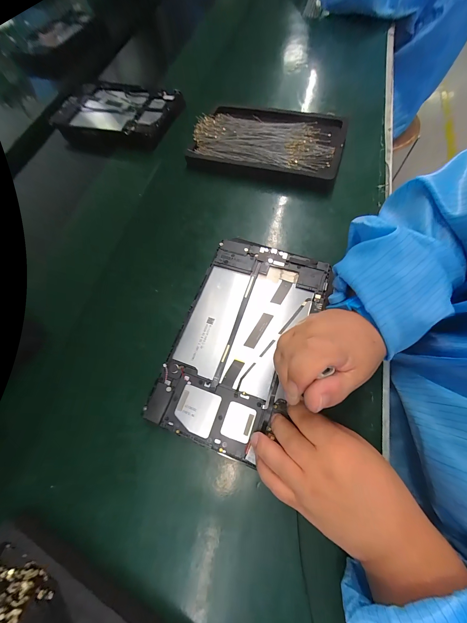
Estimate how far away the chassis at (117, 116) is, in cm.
47.7
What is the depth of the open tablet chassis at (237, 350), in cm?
26.7
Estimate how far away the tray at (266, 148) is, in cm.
40.5
